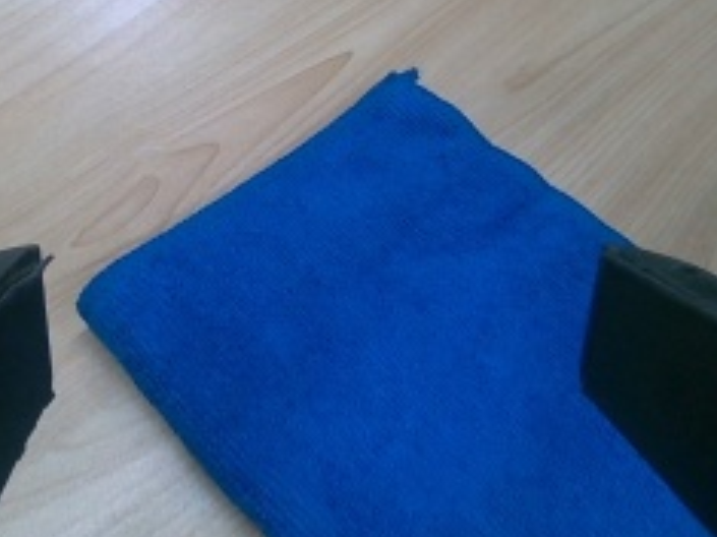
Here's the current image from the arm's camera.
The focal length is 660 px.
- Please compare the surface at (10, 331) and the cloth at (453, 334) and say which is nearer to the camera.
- The closer one is the surface at (10, 331).
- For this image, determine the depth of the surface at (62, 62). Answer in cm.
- It's 23.0 cm away.
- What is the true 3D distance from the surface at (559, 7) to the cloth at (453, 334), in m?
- roughly 0.174 m
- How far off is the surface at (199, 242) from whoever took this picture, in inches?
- Estimated at 7.4 in.
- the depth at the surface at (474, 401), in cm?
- 19.8 cm from the camera.
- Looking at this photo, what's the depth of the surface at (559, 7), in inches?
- Estimated at 11.9 in.
